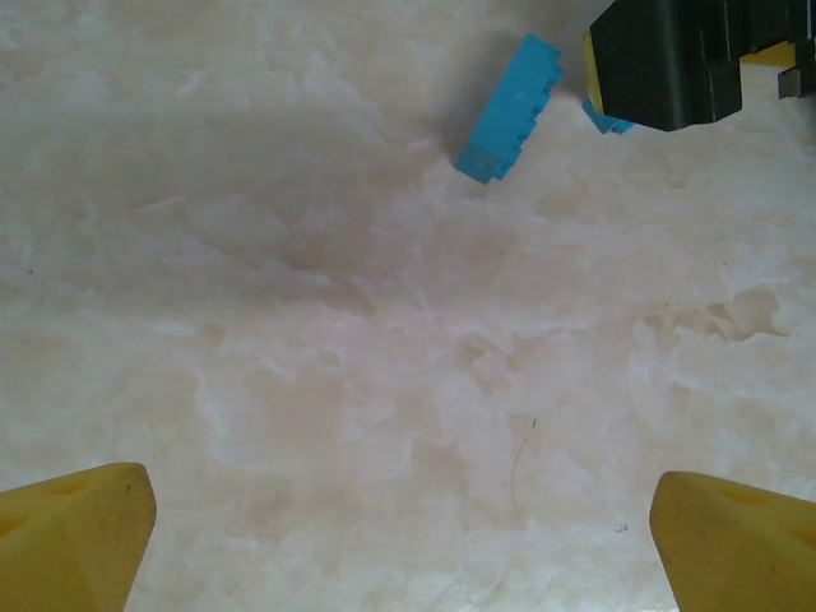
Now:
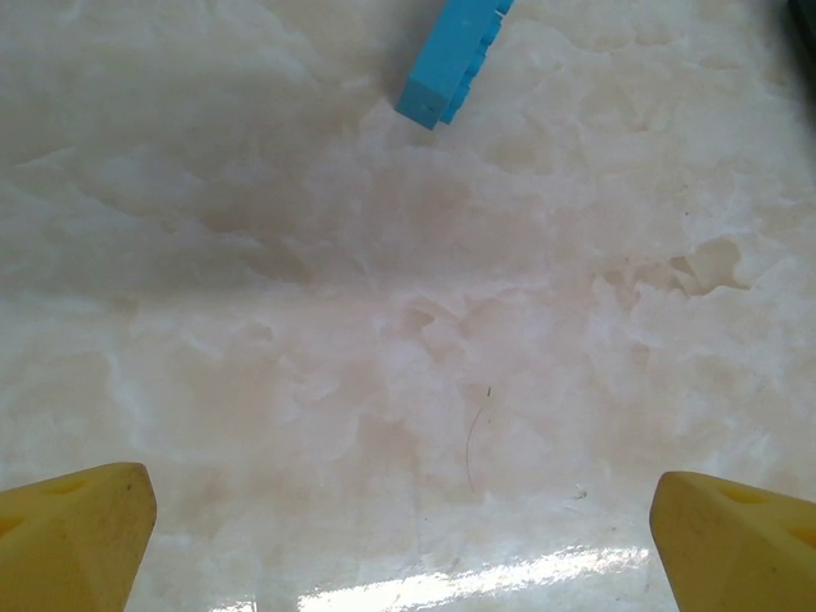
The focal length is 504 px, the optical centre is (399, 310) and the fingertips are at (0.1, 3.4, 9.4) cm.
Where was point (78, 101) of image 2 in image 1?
[187, 157]
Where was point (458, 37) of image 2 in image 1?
[512, 106]
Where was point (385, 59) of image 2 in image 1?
[446, 123]
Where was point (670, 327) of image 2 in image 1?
[709, 370]
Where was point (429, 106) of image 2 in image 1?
[485, 164]
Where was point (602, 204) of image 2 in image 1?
[642, 253]
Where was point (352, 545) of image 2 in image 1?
[403, 560]
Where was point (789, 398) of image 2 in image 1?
out of view
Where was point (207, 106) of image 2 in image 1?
[292, 162]
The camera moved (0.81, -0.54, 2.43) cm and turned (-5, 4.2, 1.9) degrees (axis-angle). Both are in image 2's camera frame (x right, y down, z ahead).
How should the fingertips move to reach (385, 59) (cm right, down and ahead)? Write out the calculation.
Match in image 1: (446, 123)
Lens distortion: small
Without the rotation = (446, 123) rotated by (5, -4.2, -1.9) degrees = (403, 71)
Parallax in x = 403 - 385 = 18 px
Pixels from centre = 403 - 399 = 4 px
Depth = (focal length * move right - pixels from centre * move ahead) / parallax = (504 * 0.81 - 4 * 2.43) / 18 = (408.24 - 9.72) / 18 = 398.52 / 18 = 22.1 cm
Right of the camera = (x - centre x) * depth / focal length = (385 - 399) * 22.1 / 504 = -0.6 cm
Down from the camera = (y - centre y) * depth / focal length = (59 - 310) * 22.1 / 504 = -11.0 cm
Offset = (right, down, depth) - fingertips = (-0.6, -11.0, 22.1) - (0.1, 3.4, 9.4) = (-0.7, -14.4, 12.7) cm
Between the fingers? no
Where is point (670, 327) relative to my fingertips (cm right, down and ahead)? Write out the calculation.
Match in image 1: (709, 370)
Lens distortion: small, but the parallax is too slight for a reliable depth
Estimated depth ≈ 24.1 cm
Right of the camera = (x - centre x) * depth / focal length = (670 - 399) * 24.1 / 504 = 13.0 cm
Down from the camera = (y - centre y) * depth / focal length = (327 - 310) * 24.1 / 504 = 0.8 cm
Offset = (right, down, depth) - fingertips = (13.0, 0.8, 24.1) - (0.1, 3.4, 9.4) = (12.9, -2.6, 14.7) cm
Between the fingers? no
